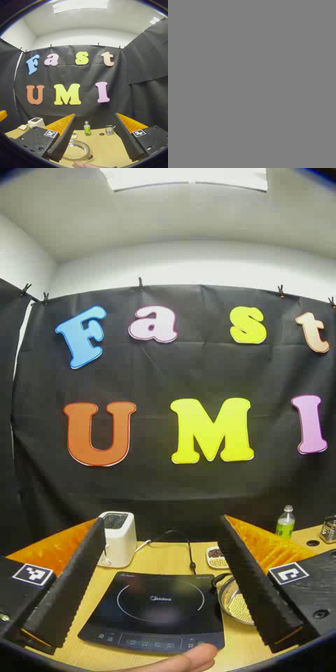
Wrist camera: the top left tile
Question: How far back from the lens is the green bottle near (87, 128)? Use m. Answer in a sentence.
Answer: The green bottle near (87, 128) is at a depth of 0.604 m.

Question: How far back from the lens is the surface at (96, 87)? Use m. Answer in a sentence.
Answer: The surface at (96, 87) is at a depth of 1.003 m.

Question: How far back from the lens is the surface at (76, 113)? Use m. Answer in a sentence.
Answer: The surface at (76, 113) is at a depth of 0.924 m.

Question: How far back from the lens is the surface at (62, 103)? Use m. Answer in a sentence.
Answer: The surface at (62, 103) is at a depth of 0.954 m.

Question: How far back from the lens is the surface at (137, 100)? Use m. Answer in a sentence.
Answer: The surface at (137, 100) is at a depth of 0.724 m.

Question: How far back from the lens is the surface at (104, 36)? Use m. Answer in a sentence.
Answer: The surface at (104, 36) is at a depth of 1.385 m.

